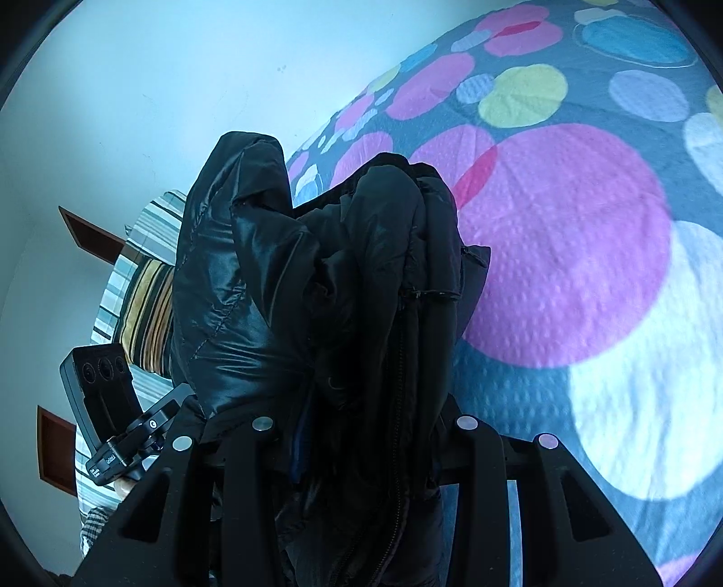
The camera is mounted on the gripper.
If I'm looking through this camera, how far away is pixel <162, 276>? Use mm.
~829 mm
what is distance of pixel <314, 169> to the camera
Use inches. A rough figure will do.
~19 in
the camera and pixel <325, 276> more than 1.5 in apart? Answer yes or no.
Yes
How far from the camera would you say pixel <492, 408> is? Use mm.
~123 mm
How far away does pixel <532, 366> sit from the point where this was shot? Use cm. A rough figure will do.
~11 cm
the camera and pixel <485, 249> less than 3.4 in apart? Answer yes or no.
No
